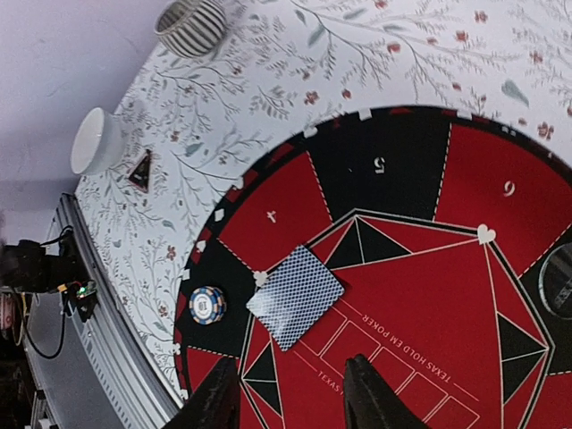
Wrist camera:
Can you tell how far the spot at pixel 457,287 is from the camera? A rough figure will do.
21 centimetres

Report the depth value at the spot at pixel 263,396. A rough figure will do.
27 centimetres

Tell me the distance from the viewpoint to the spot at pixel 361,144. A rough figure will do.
27 centimetres

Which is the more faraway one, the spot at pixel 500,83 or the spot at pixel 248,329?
the spot at pixel 248,329

